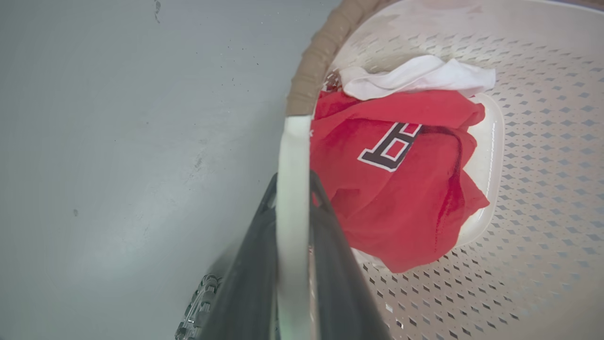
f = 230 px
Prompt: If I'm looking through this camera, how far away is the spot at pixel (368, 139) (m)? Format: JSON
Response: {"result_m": 0.194}

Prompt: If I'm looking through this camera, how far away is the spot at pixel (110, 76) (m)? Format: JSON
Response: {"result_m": 0.424}

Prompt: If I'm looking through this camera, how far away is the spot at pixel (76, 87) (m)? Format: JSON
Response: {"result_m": 0.418}

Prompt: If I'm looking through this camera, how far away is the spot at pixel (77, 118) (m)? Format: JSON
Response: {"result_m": 0.423}

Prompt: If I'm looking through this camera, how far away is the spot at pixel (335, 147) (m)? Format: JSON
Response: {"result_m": 0.189}

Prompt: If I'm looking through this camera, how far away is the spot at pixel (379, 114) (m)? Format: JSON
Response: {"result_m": 0.196}

